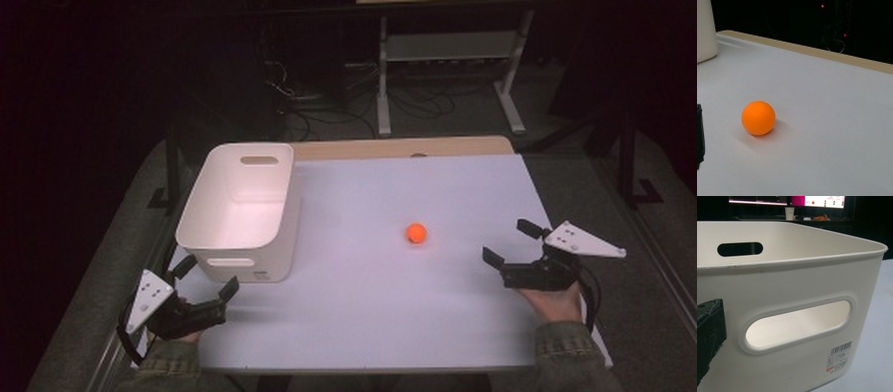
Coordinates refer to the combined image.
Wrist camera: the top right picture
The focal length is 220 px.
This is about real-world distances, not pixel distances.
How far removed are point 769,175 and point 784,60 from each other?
283 millimetres

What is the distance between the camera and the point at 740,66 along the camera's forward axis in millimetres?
434

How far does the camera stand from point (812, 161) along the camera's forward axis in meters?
0.23

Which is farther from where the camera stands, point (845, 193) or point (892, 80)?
point (892, 80)

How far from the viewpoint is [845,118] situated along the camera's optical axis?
28.2 centimetres

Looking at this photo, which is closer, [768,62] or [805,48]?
[768,62]

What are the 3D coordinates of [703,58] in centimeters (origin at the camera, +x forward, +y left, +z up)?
(45.4, 19.1, 8.3)

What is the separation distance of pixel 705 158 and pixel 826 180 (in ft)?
0.42

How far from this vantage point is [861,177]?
0.677 ft

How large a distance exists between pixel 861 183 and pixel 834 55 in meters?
0.38

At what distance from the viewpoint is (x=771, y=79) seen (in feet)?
1.25

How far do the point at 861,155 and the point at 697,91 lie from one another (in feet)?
0.88

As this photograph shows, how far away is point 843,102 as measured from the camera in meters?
0.31

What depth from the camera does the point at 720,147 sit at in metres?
0.24

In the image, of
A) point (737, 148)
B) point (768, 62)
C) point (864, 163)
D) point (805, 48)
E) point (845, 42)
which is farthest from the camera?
point (845, 42)

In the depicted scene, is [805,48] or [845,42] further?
[845,42]

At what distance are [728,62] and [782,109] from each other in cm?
21.2

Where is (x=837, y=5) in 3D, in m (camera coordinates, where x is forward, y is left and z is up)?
(1.559, -0.301, 0.654)

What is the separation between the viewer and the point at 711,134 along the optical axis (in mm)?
264

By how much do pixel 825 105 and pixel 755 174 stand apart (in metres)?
0.14

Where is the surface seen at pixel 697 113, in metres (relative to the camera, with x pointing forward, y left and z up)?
(0.082, 0.037, -0.006)

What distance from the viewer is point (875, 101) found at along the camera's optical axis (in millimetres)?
313

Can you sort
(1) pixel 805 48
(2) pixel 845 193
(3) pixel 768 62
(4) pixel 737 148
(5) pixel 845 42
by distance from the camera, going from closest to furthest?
(2) pixel 845 193
(4) pixel 737 148
(3) pixel 768 62
(1) pixel 805 48
(5) pixel 845 42
